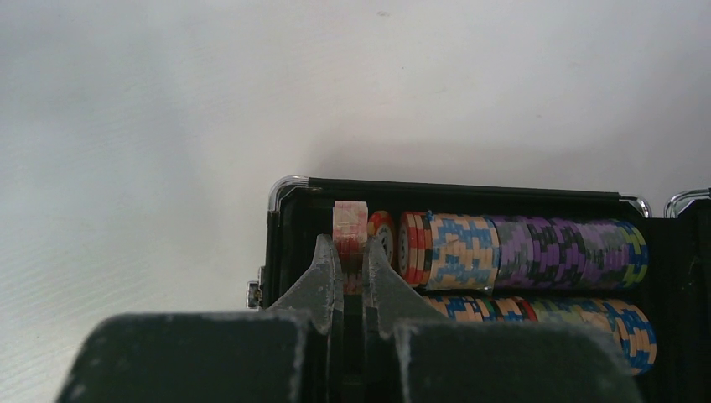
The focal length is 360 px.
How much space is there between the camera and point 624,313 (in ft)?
0.598

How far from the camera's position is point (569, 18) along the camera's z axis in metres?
0.249

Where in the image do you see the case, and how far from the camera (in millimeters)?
(454, 187), 192 millimeters

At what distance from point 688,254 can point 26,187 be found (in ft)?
1.220

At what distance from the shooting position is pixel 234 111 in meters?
0.223

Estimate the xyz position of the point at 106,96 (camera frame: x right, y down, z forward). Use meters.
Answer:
(-0.153, -0.064, 0.218)

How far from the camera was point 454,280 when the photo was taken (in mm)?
178

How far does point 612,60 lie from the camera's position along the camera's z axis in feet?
0.813

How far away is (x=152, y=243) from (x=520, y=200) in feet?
0.688

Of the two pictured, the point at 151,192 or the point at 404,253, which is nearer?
the point at 404,253

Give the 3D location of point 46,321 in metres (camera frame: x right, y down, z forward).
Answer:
(-0.174, 0.067, 0.199)

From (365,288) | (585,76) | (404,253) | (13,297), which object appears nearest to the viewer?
(365,288)

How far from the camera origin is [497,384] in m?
0.030

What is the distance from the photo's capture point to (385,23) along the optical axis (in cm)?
23.8

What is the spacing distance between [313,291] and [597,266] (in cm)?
16.0

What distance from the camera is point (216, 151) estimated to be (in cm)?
21.9

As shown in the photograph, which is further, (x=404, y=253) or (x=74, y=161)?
(x=74, y=161)

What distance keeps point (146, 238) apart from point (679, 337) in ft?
0.966
